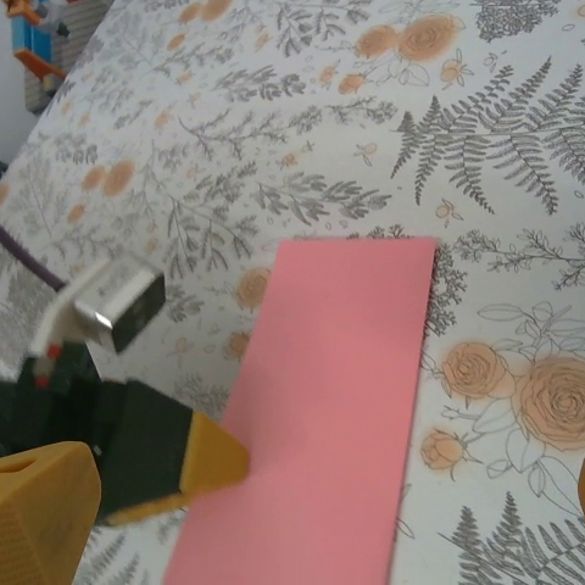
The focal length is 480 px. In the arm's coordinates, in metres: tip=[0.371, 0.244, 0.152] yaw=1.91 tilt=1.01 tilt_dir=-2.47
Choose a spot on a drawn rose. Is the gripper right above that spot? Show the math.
Drawn rose: pixel (563, 401)
Where the gripper would land: (487, 503)
Gap right in the image ≈ 0.038 m
Gap up in the image ≈ 0.039 m
Image right, in the arm's axes = (cos(yaw), sin(yaw)) = (cos(1.91), sin(1.91)) = (-0.333, 0.943)
Image up, in the arm's axes = (-sin(yaw), cos(yaw)) = (-0.943, -0.333)
Move = gap right · image right + gap up · image up = 0.038 · (-0.333, 0.943) + 0.039 · (-0.943, -0.333) = (-0.049, 0.023) m
Target = tip + move = (0.371, 0.244) + (-0.049, 0.023) = (0.322, 0.267) m
Distance to move = √((-0.049)² + 0.023²) = 0.054 m
Lined up (within 0.02 m)? 0.054 ≥ 0.02, so no
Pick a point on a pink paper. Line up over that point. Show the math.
Pink paper: pixel (319, 408)
Where the gripper would land: (487, 503)
Gap right in the image ≈ -0.077 m
Gap up in the image ≈ 0.047 m
Image right, in the arm's axes = (cos(yaw), sin(yaw)) = (cos(1.91), sin(1.91)) = (-0.333, 0.943)
Image up, in the arm's axes = (-sin(yaw), cos(yaw)) = (-0.943, -0.333)
Move = gap right · image right + gap up · image up = -0.077 · (-0.333, 0.943) + 0.047 · (-0.943, -0.333) = (-0.019, -0.088) m
Target = tip + move = (0.371, 0.244) + (-0.019, -0.088) = (0.352, 0.156) m
Distance to move = √((-0.019)² + (-0.088)²) = 0.090 m
Lined up already (within 0.02 m)? 0.090 ≥ 0.02, so no
